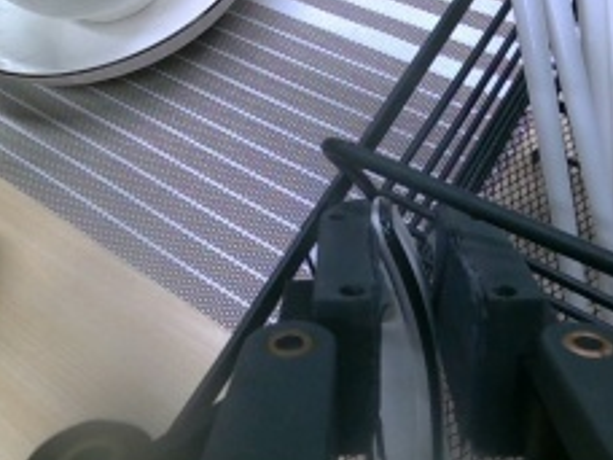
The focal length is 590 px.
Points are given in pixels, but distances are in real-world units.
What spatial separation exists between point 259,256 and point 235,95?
9.1 centimetres

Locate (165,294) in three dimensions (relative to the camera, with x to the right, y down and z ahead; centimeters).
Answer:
(-5.8, 2.7, 25.1)

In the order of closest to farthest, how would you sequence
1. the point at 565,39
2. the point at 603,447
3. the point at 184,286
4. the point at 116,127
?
1. the point at 603,447
2. the point at 565,39
3. the point at 184,286
4. the point at 116,127

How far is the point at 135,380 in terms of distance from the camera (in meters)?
0.236

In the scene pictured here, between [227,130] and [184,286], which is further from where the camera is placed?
[227,130]

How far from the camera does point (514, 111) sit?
0.823 ft

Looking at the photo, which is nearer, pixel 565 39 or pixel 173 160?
pixel 565 39

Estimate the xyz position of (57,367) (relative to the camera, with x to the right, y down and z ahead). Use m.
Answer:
(-0.100, 0.055, 0.246)

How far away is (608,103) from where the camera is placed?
0.129m

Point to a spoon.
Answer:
[407, 337]

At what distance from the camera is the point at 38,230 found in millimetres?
279

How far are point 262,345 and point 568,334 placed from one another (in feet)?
0.124

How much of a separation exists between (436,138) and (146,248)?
13.7cm

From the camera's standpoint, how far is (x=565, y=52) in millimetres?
127

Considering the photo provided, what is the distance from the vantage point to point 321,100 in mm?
281

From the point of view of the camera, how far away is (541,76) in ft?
0.429

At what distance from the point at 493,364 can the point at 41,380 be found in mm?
218

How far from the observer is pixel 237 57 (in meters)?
0.304
